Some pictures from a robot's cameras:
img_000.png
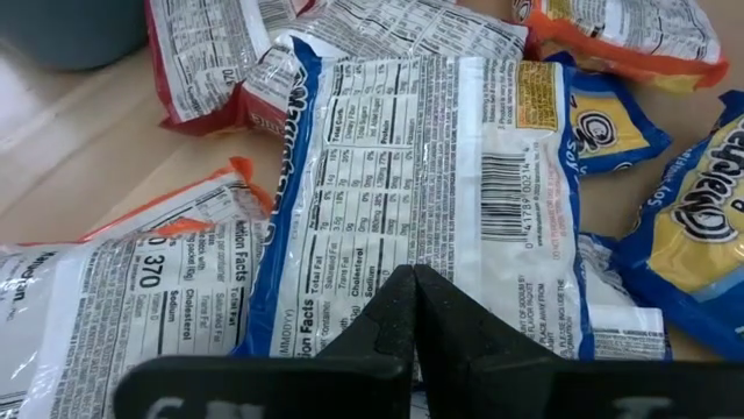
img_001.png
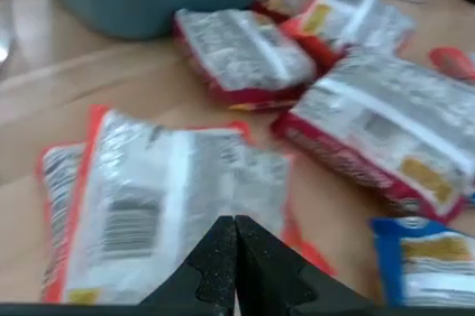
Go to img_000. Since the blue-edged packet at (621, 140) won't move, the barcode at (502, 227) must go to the right in the image to meet it.
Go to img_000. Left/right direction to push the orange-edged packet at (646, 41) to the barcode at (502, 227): left.
